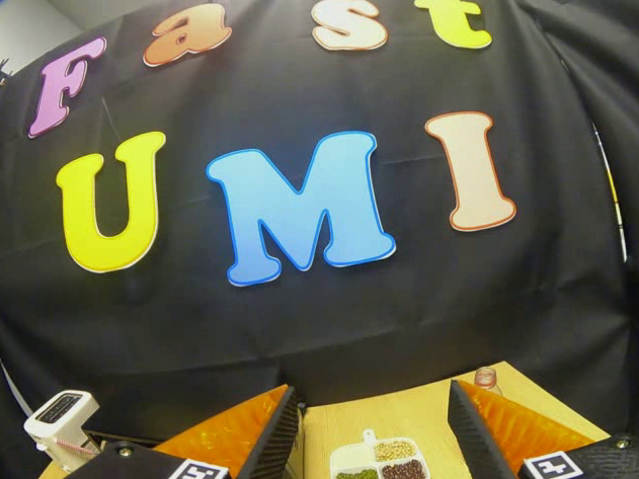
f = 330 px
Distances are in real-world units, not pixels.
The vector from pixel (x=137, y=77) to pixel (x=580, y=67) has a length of 126 centimetres.
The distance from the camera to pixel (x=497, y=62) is 70 centimetres.
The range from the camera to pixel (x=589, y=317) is 63 centimetres.
